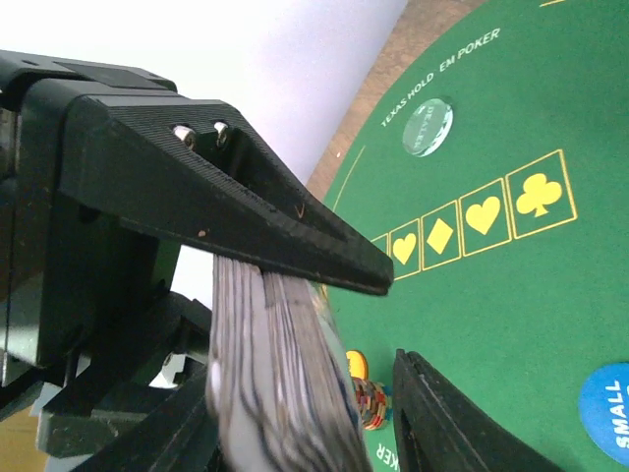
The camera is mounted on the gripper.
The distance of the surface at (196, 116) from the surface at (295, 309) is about 6 cm.
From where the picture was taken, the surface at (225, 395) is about 6 cm away.
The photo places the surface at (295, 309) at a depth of 8 cm.
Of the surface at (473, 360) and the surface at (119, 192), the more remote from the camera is the surface at (473, 360).
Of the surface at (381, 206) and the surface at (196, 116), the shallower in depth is the surface at (196, 116).
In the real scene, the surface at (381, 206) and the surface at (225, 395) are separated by 39 cm, point to point.
